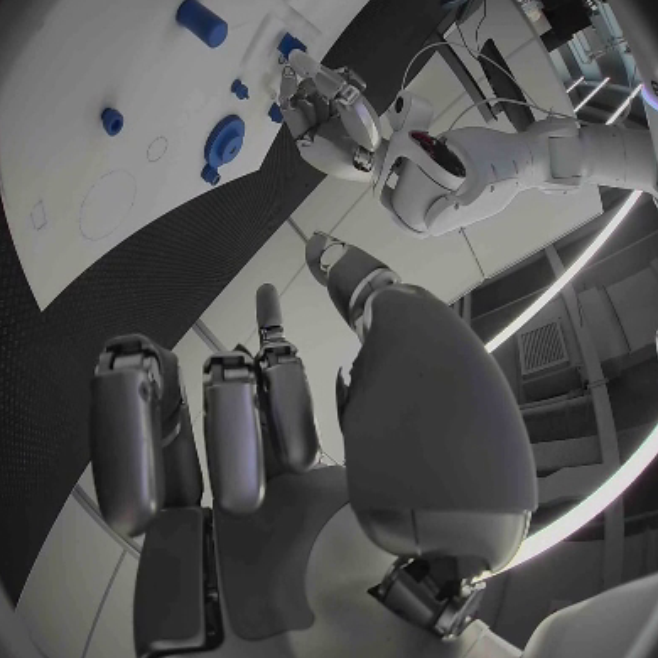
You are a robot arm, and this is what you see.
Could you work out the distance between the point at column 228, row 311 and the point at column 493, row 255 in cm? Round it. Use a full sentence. From the point at column 228, row 311 to the point at column 493, row 255 it is 168 centimetres.
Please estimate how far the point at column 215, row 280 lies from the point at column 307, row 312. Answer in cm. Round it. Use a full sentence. In the real scene, the point at column 215, row 280 and the point at column 307, row 312 are separated by 56 centimetres, point to point.
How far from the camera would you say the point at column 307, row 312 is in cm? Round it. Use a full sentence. Measured from the camera, the point at column 307, row 312 is 120 centimetres away.
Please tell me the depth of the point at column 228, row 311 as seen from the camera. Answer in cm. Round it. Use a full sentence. Seen from the camera, the point at column 228, row 311 lies at a depth of 110 centimetres.
